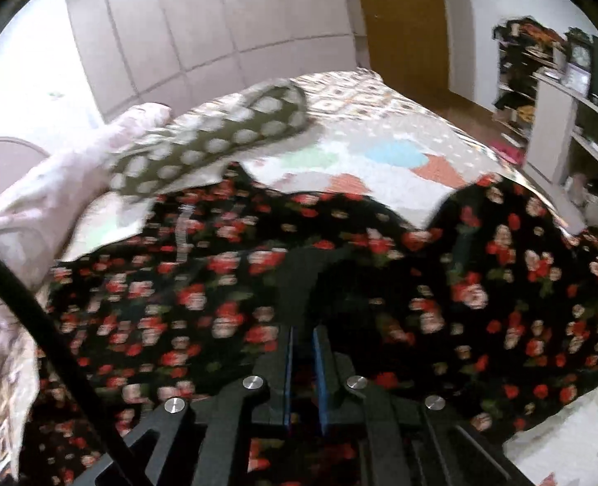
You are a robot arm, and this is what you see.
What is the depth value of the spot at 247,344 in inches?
That's 6.5 inches.
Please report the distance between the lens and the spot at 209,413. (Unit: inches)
The camera is 2.4 inches from the spot at 209,413.
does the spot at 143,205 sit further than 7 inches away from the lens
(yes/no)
Yes
